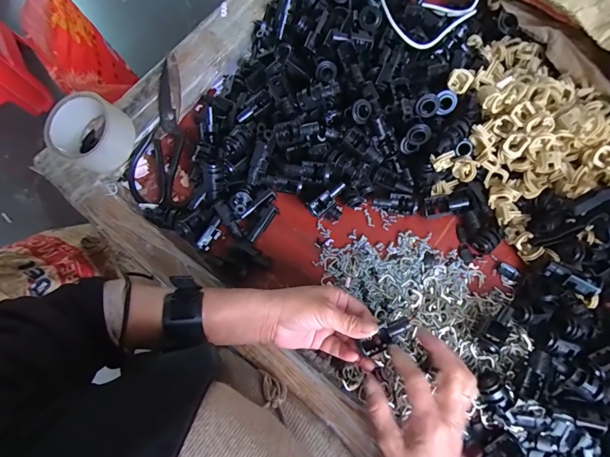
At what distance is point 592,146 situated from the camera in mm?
395

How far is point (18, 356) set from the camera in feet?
0.840

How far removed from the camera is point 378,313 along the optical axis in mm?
414

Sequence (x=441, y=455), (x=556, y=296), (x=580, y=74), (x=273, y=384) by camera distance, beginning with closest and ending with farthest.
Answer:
(x=441, y=455), (x=273, y=384), (x=556, y=296), (x=580, y=74)

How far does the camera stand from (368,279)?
0.429m

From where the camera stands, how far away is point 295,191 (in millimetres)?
433

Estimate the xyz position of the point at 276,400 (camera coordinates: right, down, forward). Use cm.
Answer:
(-2.9, 16.7, 34.7)

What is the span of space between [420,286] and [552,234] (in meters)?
0.154

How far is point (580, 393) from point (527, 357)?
0.057 m

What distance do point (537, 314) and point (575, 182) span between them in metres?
0.150

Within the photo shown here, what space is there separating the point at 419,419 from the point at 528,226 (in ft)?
0.914

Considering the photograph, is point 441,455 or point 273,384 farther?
point 273,384

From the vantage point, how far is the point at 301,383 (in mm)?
389

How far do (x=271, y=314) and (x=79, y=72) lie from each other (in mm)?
635

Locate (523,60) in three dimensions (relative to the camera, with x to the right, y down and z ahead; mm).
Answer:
(285, -220, 473)

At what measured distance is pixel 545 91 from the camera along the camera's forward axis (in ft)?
1.335

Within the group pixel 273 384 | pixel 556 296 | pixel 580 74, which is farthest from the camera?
pixel 580 74

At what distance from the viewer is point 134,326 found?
32.1 cm

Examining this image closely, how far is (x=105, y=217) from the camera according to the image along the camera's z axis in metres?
0.449

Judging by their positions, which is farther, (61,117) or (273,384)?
(61,117)

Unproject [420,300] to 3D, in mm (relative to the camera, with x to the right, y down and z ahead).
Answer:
(133, 84, 416)

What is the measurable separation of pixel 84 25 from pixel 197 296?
705 millimetres

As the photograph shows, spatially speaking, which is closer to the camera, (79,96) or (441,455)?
(441,455)
